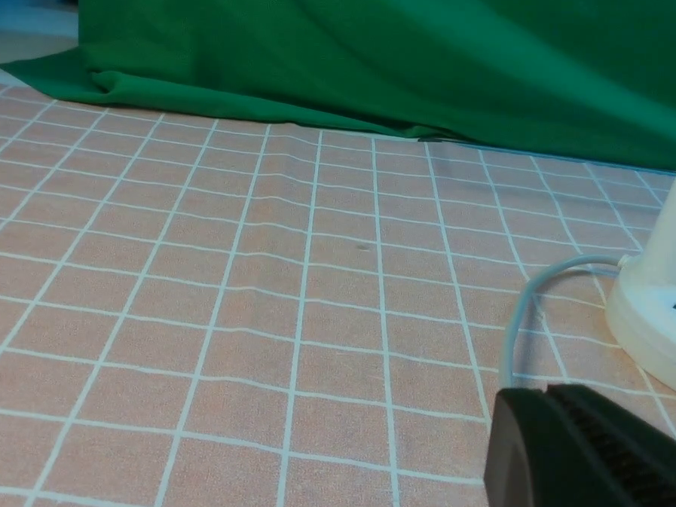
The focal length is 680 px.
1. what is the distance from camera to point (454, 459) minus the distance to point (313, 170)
About -23.5 centimetres
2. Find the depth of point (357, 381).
About 34.6 centimetres
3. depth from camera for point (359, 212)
About 50.1 centimetres
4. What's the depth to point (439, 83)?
About 61.7 centimetres
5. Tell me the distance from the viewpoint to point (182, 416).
About 30.7 centimetres
